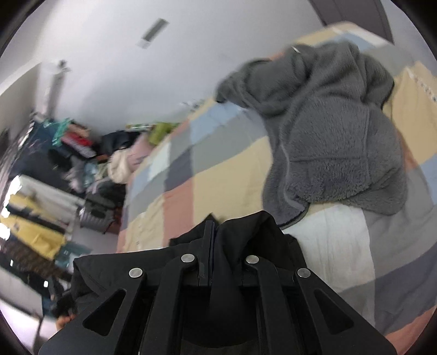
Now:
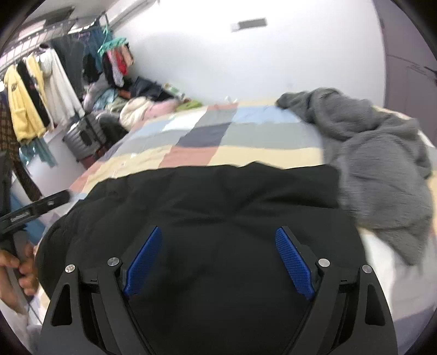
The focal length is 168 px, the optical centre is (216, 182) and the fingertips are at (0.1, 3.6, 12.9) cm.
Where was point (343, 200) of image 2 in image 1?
[291, 194]
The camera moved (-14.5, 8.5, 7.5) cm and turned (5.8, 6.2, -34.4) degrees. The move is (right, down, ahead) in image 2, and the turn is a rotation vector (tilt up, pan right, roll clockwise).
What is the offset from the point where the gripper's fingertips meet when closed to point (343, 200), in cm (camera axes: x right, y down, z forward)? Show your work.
Match in image 1: (291, 194)
Lens distortion: too large to triangulate
Depth: about 22.0 cm
Right of the camera: about 21.0 cm
Down from the camera: about 3.1 cm
From the fingertips = (right, down, depth) - fingertips = (21.0, 3.1, 22.0) - (0.1, 3.6, 12.9) = (20.9, -0.5, 9.1) cm
Between the fingers? no
